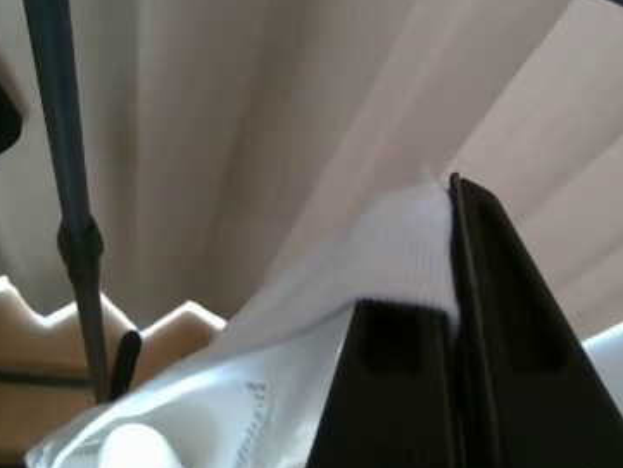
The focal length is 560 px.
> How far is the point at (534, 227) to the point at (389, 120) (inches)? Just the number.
12.6
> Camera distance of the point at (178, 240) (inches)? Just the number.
39.6
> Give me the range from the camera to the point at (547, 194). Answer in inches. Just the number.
30.6
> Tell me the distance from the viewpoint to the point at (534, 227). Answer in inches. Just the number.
33.4
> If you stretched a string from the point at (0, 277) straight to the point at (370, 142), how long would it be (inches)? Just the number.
36.4
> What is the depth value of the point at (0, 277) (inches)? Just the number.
50.5
